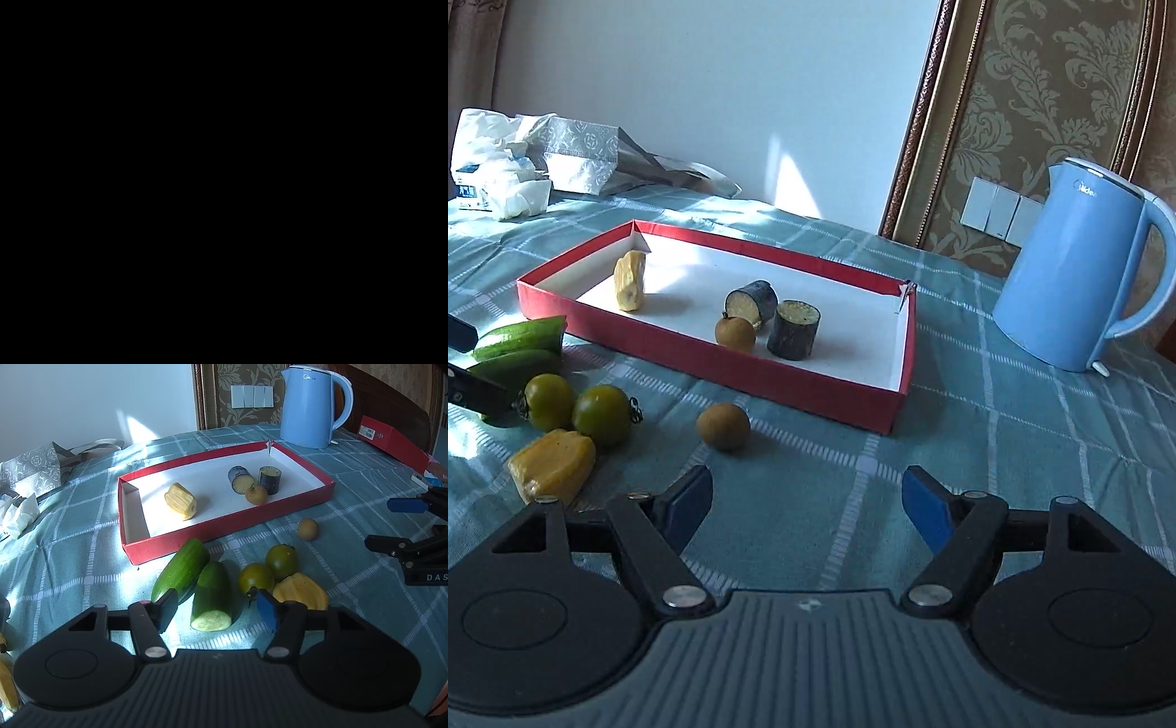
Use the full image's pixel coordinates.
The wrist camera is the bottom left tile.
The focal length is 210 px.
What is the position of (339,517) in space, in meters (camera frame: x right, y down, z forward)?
(0.184, -0.037, 0.276)

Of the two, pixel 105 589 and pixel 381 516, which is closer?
pixel 105 589

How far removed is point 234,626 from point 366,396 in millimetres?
1228

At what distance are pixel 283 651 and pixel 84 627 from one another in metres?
0.081

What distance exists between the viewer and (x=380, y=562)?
0.213 meters

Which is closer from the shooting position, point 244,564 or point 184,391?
point 244,564

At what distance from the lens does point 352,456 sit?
1.499 ft

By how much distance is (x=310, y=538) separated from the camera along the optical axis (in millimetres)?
236

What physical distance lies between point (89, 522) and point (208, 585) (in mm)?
237

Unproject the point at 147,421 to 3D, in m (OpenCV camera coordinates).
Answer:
(-0.258, -0.440, 0.641)

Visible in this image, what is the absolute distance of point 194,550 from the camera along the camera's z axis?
0.201 m

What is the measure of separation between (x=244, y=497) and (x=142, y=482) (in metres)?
0.183

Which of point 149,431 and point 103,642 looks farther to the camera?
point 149,431

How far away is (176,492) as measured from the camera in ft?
0.826

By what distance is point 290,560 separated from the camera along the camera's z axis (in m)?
0.193

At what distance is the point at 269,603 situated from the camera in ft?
0.359

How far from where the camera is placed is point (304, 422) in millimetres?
447
